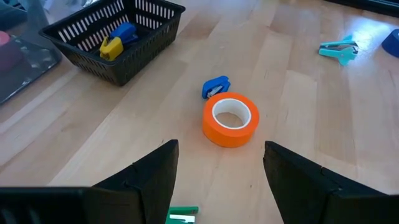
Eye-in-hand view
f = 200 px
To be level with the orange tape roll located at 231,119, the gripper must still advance 0.133 meters.
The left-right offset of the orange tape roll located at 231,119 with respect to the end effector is 0.025 meters to the right.
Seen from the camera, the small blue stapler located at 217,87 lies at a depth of 0.258 meters.
